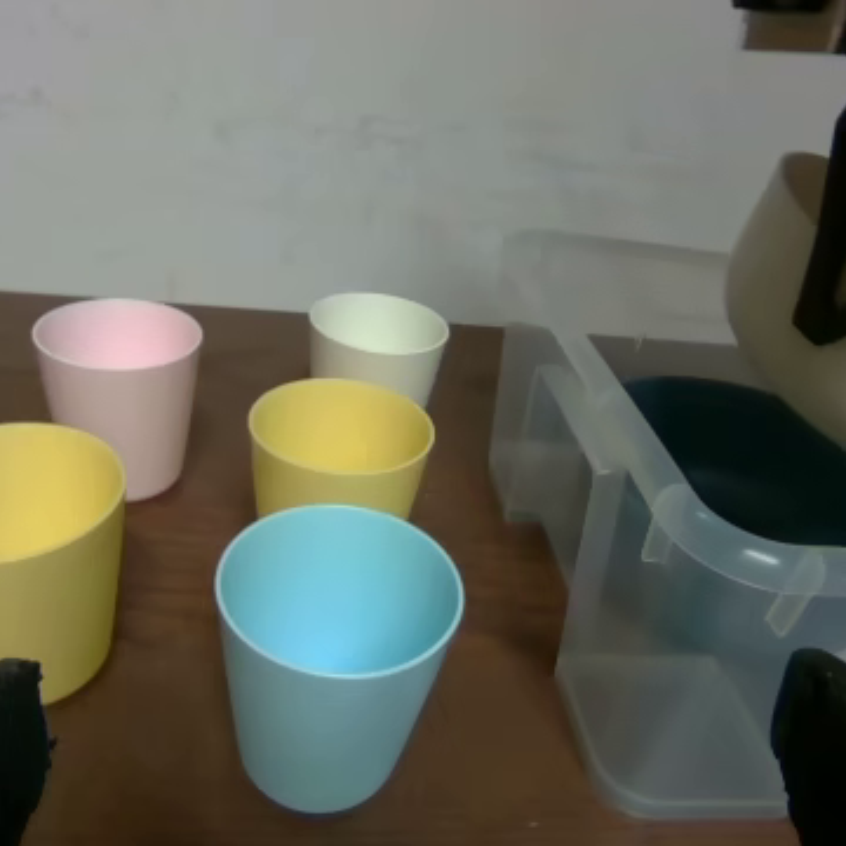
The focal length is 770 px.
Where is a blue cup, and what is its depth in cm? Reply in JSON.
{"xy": [339, 586], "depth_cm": 27.6}
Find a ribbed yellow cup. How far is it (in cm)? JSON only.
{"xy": [1, 504], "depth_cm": 29.2}
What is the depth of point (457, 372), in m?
0.56
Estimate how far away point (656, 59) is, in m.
0.54
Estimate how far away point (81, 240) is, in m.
0.56
